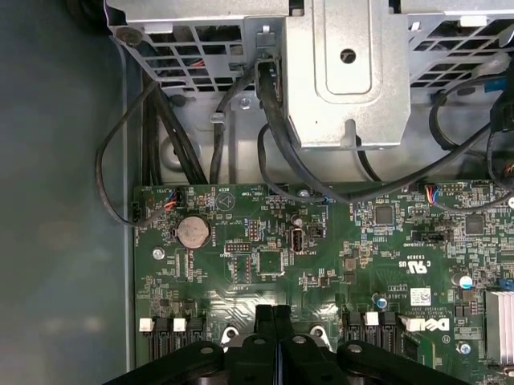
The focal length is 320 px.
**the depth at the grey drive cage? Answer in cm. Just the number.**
12

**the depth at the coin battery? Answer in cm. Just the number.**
20

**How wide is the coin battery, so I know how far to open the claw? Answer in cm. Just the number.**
2

